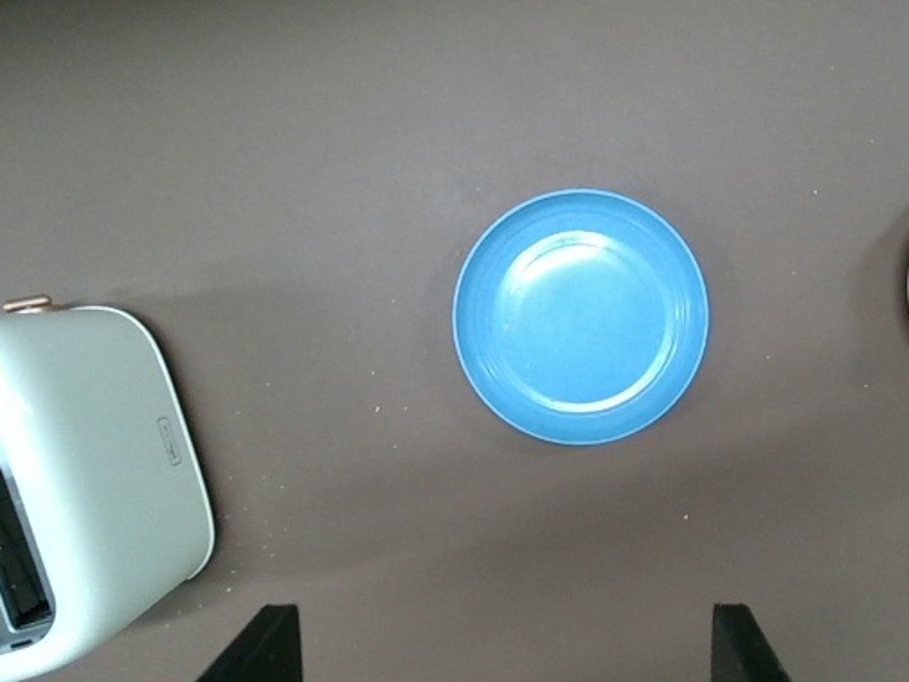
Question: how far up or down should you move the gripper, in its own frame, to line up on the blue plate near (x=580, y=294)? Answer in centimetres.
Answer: 7.6 cm up.

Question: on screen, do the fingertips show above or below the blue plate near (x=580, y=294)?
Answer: Below.

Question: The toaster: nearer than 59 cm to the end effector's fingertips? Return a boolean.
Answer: True

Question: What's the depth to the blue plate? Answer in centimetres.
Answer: Around 55.3 cm.

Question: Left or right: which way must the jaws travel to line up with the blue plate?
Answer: Right.

